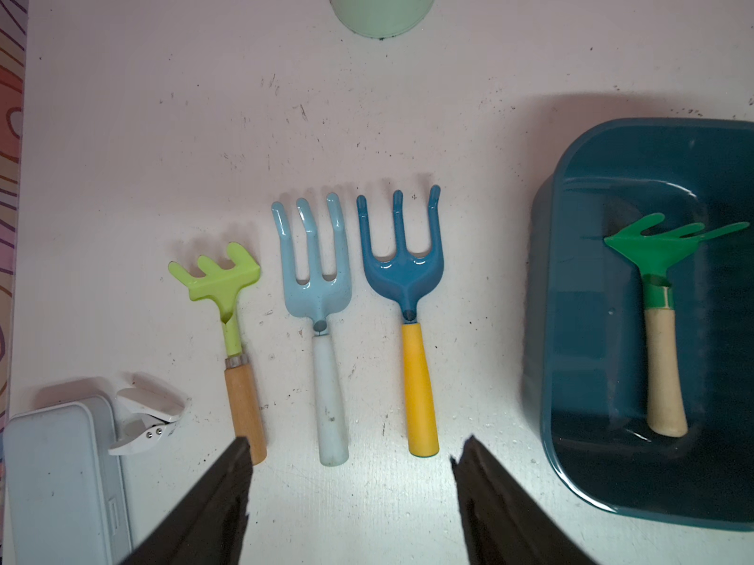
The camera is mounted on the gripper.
[request] What lateral correction lines the TCP up with the light blue fork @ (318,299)? Use a full sentence.
[reply] To be in line with the light blue fork, the fingertips should slide 1.2 inches to the left.
[request] In the approach direction, what's the distance between the fingertips and the light blue fork? Use a full sentence.
[reply] Looking down the gripper's axis, the fingertips are behind the light blue fork by 7.3 inches.
